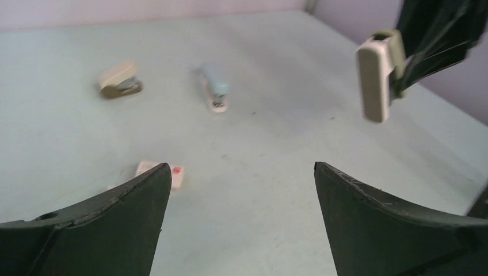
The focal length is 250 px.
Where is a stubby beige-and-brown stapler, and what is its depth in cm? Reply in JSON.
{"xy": [119, 83], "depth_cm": 38.8}
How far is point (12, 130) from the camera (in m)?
0.321
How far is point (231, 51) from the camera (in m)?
0.572
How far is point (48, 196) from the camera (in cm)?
27.5
